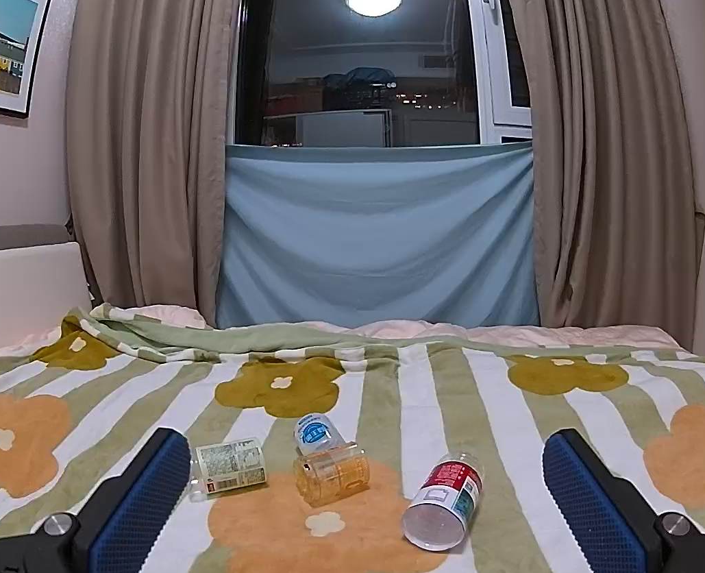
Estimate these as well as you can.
Is distance camera to the red-labelled cup @ (444, 501) smaller than 10 inches?
=> no
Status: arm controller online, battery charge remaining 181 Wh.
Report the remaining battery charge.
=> The remaining battery charge is 181 Wh.
How far from the camera would you say the spot at (125, 506) is (inches)? Answer in a sentence.
=> From where the picture was taken, the spot at (125, 506) is about 2.9 inches away.
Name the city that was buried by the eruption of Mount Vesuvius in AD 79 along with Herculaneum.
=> Pompeii was buried along with Herculaneum.
From where this photo was taken, how far away is the green-labelled cup @ (228, 465) (inches)? Answer in a sentence.
=> The green-labelled cup @ (228, 465) sits 18.4 inches from the camera.
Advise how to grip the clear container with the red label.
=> Gently around its sides, without crushing it.
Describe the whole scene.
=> Several clear and tinted plastic containers lie on a bed covered with a striped, flower-patterned blanket. Behind the bed is a dark window framed by brownish curtains, with a light blue cloth hanging across its lower part. Two dark gripper fingers with blue pads reach in from the bottom corners.
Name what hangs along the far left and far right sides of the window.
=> Beige-brown curtains.
